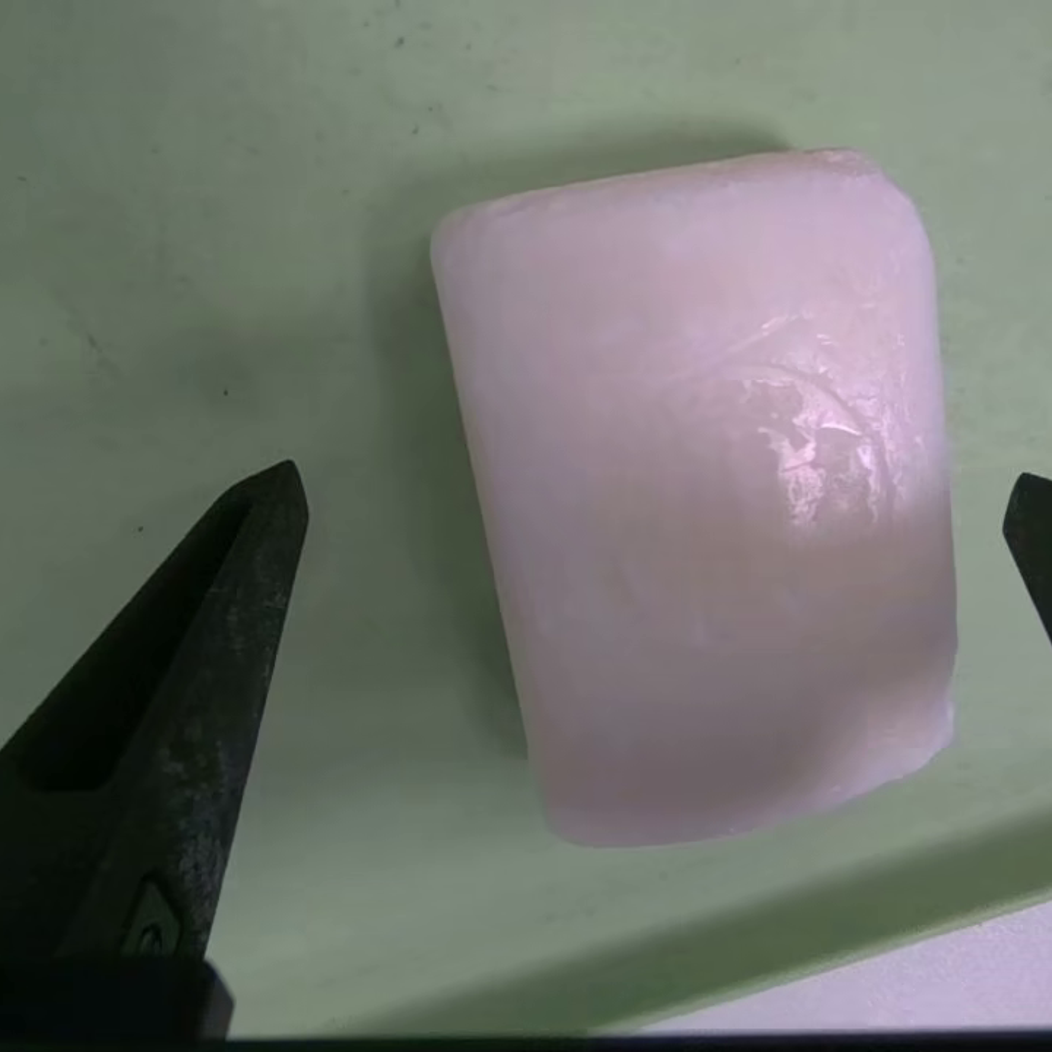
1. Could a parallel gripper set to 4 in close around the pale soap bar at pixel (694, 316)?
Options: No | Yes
Yes
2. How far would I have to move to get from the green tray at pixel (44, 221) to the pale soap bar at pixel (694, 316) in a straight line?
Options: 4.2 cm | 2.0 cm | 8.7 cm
8.7 cm
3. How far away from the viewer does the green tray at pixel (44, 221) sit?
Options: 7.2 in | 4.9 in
4.9 in
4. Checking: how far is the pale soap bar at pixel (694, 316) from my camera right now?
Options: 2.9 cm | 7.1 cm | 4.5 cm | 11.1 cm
11.1 cm
